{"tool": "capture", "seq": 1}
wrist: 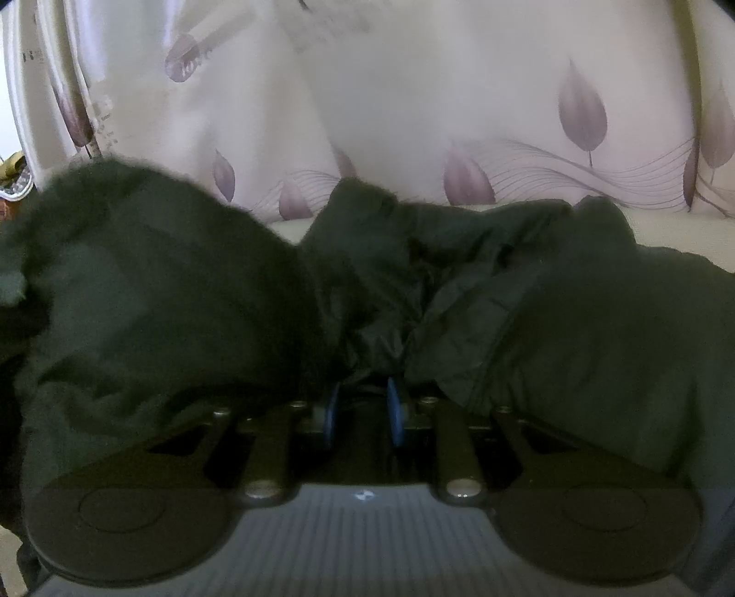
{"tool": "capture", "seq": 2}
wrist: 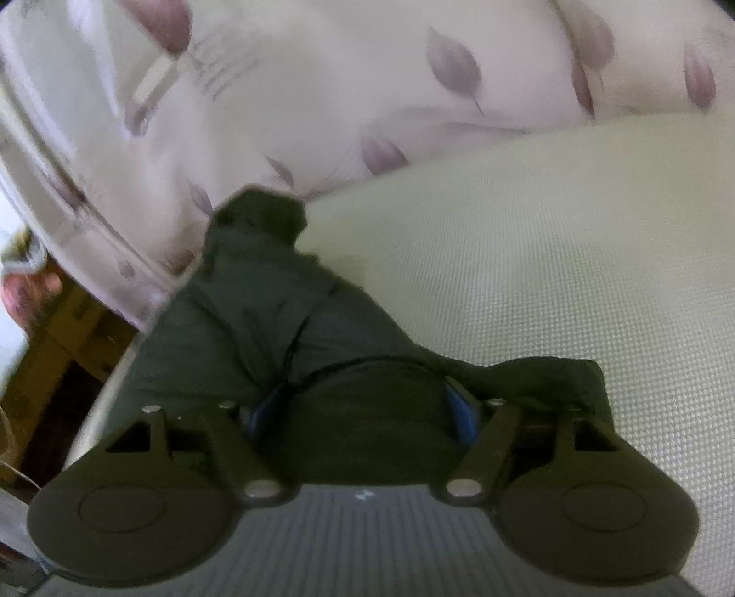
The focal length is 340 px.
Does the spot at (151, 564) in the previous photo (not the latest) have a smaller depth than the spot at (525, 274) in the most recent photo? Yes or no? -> Yes.
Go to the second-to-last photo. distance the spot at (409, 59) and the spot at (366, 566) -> 37.0 centimetres.
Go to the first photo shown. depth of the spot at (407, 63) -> 27.5 centimetres.
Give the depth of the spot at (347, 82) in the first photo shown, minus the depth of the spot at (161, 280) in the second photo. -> -43.8 centimetres.
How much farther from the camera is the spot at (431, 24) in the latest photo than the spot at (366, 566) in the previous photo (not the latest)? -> 21.7 centimetres.
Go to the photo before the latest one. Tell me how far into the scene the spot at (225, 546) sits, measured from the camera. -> 4.0 centimetres.
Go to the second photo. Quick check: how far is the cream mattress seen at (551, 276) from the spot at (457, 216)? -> 11.6 centimetres.
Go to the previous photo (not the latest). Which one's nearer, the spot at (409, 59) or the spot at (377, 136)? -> The spot at (409, 59).
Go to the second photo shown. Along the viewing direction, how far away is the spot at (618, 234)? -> 17.8 centimetres.
